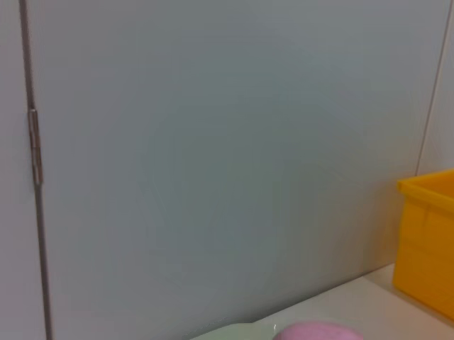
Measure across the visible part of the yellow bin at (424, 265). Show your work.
Physical span: about 12.7 cm
Edges: (423, 176), (423, 302)
Apparent span = 302 - 176 = 126 px
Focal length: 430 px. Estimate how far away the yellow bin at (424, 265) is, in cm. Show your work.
Depth = focal length * physical span / apparent span = 430 * 12.7 / 126 = 43.3 cm
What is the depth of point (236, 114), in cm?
32.6
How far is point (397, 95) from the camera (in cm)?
43.1
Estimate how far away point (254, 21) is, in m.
0.31
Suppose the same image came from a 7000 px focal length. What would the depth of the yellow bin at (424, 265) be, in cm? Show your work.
Depth = focal length * physical span / apparent span = 7000 * 12.7 / 126 = 705.6 cm
